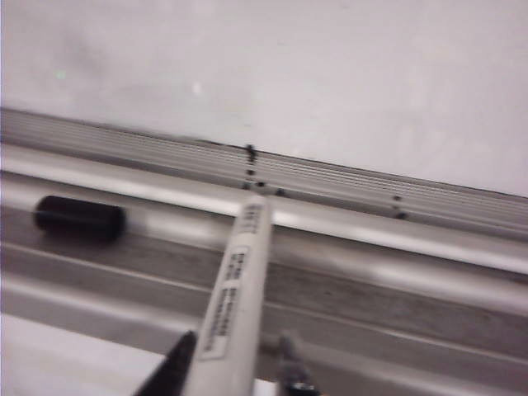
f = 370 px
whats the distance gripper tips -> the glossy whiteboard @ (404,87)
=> 105 mm from the fingertips.
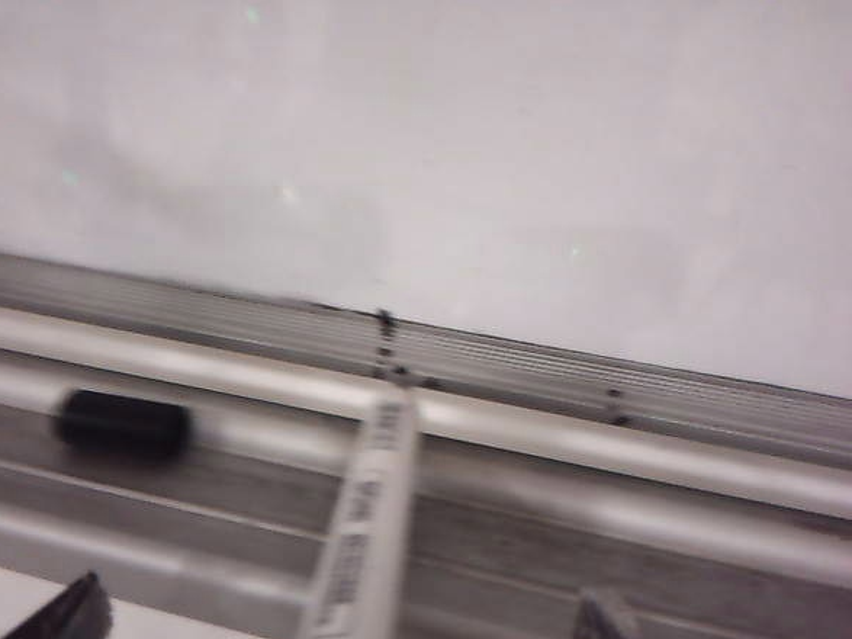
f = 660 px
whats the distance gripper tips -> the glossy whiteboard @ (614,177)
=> 113 mm from the fingertips.
